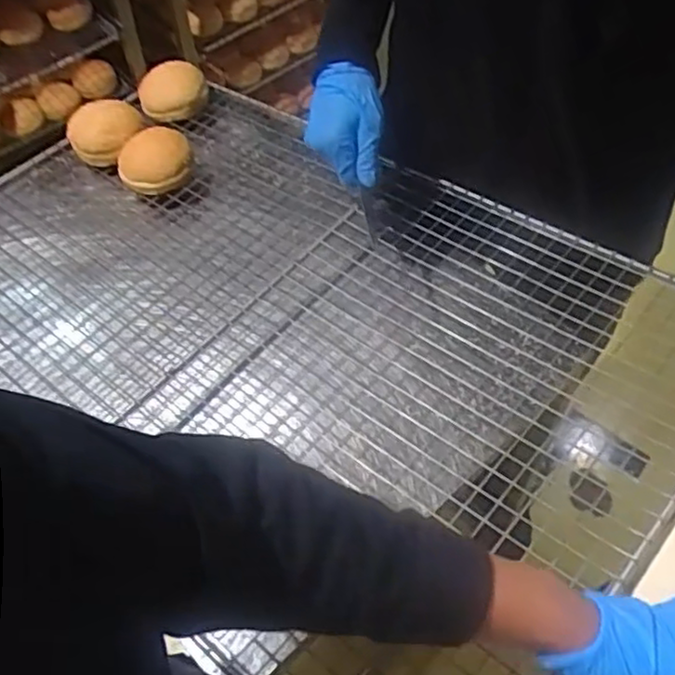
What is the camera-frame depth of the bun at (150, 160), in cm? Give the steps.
Edges: (117, 161), (193, 160)
Physical span across the view ≈ 9.4 cm
Span in pixels = √((193 − 117)² + (161 − 160)²) = 76 px
Focal length ≈ 720 px
Distance = focal length × physical span / span in pixels = 720 × 9.4 / 76 = 89.1 cm
